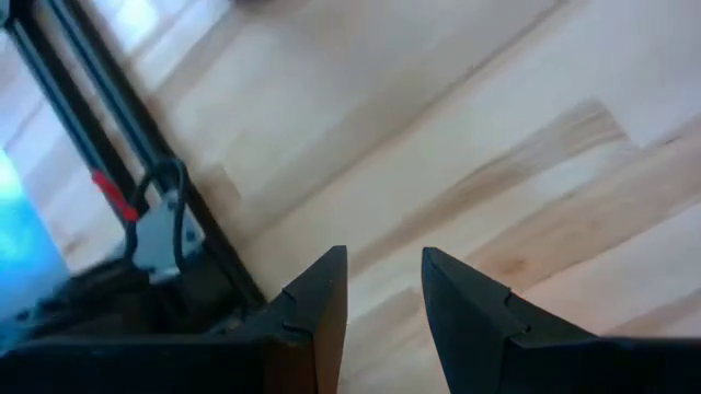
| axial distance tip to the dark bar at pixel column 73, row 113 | 23.7 centimetres. |
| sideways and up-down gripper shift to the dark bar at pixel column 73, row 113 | 27.2 centimetres left / 2.0 centimetres up. |
